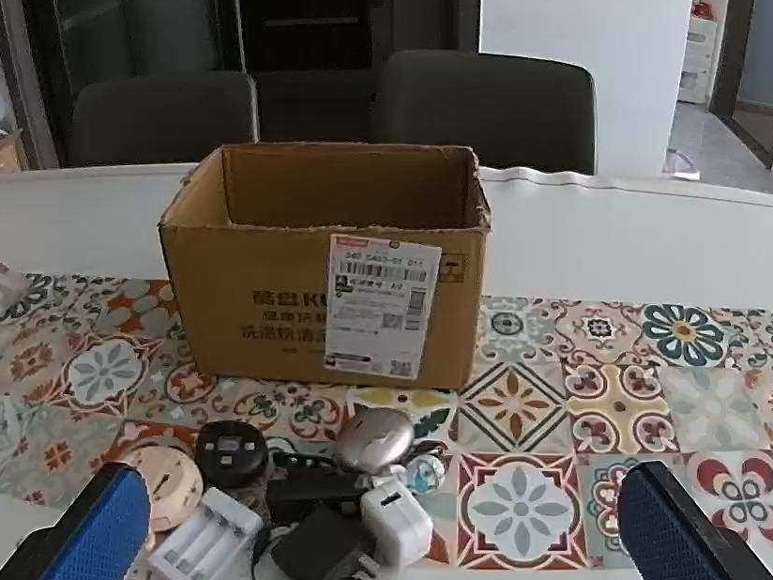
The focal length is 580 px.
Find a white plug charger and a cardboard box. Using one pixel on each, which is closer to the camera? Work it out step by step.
White plug charger: pixel (398, 523), depth ≈ 33.3 cm
Cardboard box: pixel (251, 230), depth ≈ 38.7 cm
Compare the depths: 33.3 < 38.7
Closer: white plug charger
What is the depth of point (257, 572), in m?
0.349
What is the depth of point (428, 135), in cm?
95.5
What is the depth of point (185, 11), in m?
1.583
